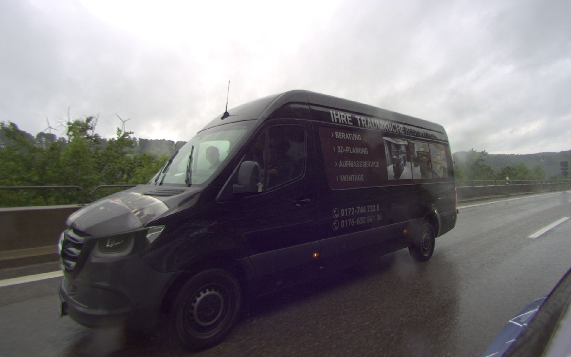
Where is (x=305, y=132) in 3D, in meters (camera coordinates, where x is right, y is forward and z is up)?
(0.32, 3.96, 0.54)

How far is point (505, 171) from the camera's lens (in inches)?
1776

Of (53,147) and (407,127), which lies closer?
(407,127)

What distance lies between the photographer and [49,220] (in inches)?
220

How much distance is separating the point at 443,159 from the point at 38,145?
492 inches

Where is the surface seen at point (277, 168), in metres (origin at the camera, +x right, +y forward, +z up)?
(-0.05, 3.45, 0.07)

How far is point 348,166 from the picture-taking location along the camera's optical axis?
391 cm

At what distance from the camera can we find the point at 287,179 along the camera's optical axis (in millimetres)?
3279

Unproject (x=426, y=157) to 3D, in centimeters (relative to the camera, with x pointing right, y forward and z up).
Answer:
(268, 546, 32)

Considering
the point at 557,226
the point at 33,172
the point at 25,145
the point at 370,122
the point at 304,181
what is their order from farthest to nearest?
the point at 33,172 → the point at 25,145 → the point at 557,226 → the point at 370,122 → the point at 304,181

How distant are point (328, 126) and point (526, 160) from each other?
6961 cm

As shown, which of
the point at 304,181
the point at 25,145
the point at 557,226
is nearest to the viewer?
the point at 304,181

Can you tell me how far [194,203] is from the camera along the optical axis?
2697 mm

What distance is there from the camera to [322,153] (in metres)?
3.64

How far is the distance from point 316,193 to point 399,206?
188cm

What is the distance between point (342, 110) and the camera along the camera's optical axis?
12.4ft

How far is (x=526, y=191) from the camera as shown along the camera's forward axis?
26143 millimetres

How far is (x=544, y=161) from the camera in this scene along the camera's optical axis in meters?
57.5

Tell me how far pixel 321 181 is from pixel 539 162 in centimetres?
7332

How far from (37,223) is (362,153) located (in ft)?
19.5

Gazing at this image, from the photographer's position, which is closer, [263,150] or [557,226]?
[263,150]

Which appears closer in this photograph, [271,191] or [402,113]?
[271,191]

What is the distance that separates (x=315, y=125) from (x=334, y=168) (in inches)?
22.2
